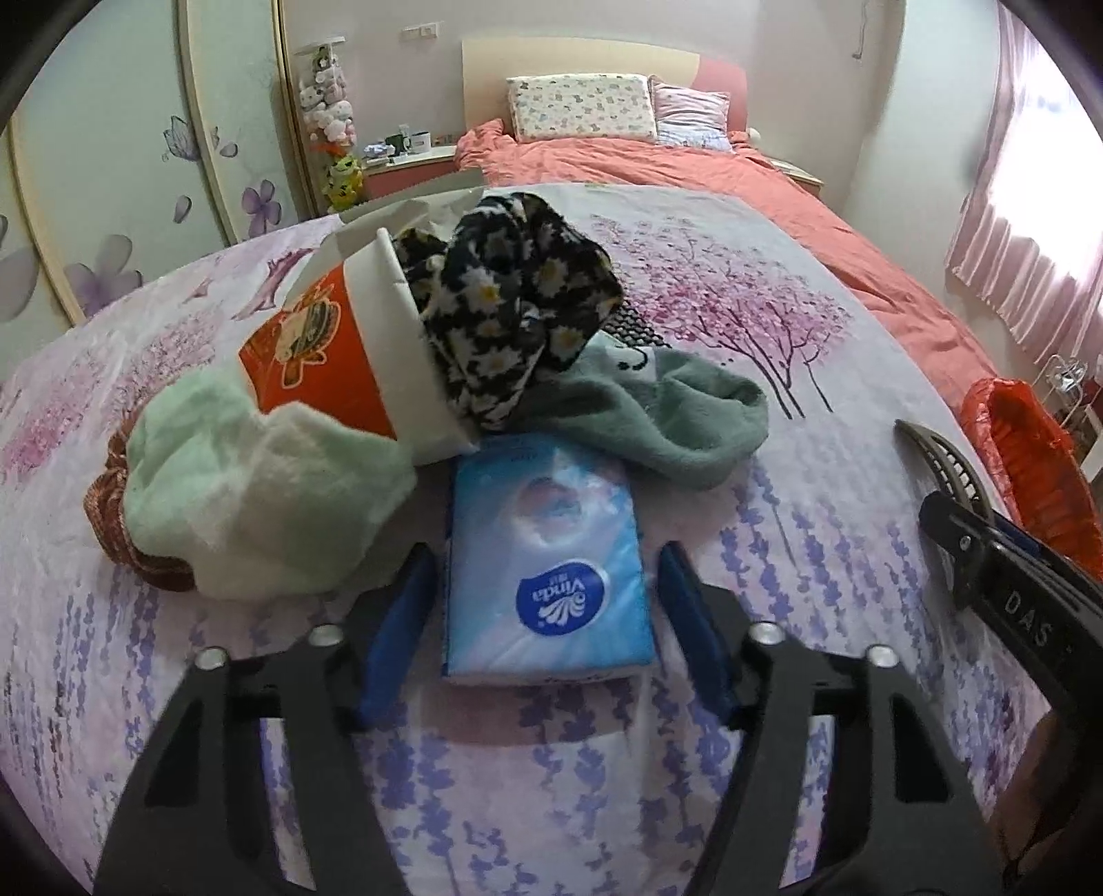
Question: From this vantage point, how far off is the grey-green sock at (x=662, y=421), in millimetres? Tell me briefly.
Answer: The grey-green sock at (x=662, y=421) appears at a camera distance of 129 mm.

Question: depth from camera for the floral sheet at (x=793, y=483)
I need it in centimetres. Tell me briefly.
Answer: The floral sheet at (x=793, y=483) appears at a camera distance of 14.3 cm.

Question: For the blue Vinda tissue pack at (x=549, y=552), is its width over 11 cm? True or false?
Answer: false

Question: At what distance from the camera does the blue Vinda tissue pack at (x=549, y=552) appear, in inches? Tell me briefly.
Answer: The range from the camera to the blue Vinda tissue pack at (x=549, y=552) is 4.1 in.

